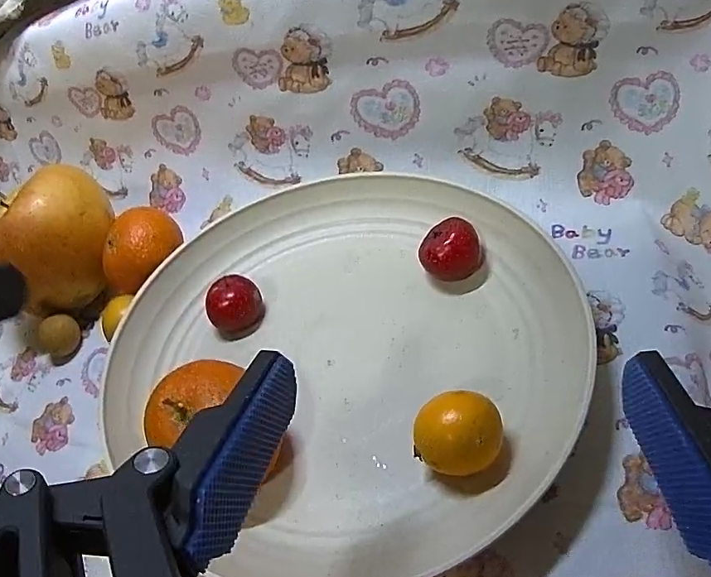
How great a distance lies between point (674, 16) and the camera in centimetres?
17.3

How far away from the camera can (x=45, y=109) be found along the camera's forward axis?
29.5 centimetres

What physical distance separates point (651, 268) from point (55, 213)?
293 millimetres

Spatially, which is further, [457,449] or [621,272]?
[621,272]

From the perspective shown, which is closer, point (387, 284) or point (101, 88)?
point (387, 284)

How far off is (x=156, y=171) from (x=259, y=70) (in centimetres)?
11.0

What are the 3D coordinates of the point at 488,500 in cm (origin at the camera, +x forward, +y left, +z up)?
(14.6, -3.8, -6.7)

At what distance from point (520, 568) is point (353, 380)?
0.310 ft

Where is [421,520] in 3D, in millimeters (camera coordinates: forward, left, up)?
(152, -18, -75)

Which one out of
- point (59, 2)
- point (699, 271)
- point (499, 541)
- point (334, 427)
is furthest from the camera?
point (59, 2)

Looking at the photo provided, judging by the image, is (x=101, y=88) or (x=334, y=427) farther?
(x=101, y=88)

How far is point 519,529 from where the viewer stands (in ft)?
0.482

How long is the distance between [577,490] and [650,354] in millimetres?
73

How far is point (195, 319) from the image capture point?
238 mm

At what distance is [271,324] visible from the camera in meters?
0.228

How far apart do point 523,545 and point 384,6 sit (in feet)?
0.738

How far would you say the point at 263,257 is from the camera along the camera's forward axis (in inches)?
10.04

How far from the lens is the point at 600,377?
0.571 feet

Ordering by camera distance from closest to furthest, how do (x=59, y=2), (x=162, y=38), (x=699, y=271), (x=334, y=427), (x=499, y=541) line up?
(x=499, y=541), (x=334, y=427), (x=699, y=271), (x=162, y=38), (x=59, y=2)

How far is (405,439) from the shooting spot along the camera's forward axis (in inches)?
6.91

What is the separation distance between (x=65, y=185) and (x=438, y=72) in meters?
0.205

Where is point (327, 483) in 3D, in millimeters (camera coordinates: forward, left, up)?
(172, 12, -69)

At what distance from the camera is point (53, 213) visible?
22.9cm
